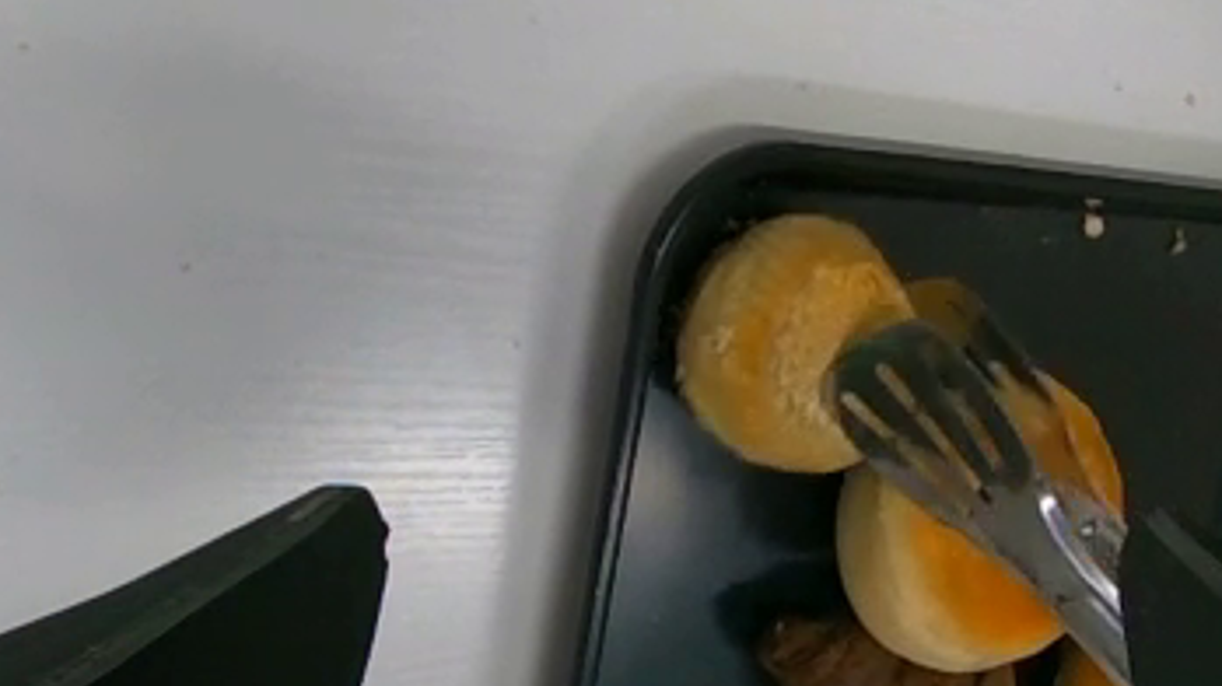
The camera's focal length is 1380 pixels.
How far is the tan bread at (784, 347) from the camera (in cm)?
34.5
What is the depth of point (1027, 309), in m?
0.434
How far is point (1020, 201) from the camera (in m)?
0.413
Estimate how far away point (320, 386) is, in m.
0.302
